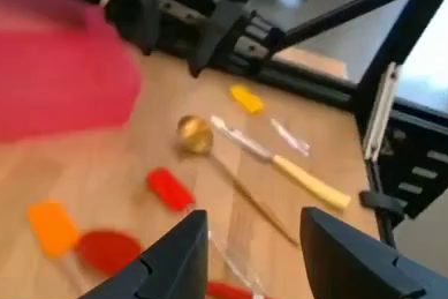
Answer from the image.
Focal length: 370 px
<question>What is the current distance between the fingertips and the brass-coloured metal spoon at (195, 134), in cm? Round it. Return JSON.</question>
<answer>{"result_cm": 37}</answer>
<question>Across and up/down, how far is the red spoon at (107, 249) from where the TCP is pointing, in cm? Round it. Return JSON. Count right and down as positive.</question>
<answer>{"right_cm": -11, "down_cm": 14}</answer>
<question>Please report the distance between the lens and the red spoon at (107, 249). Report lengths in cm. Round it. Return JSON.</question>
<answer>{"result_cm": 34}</answer>
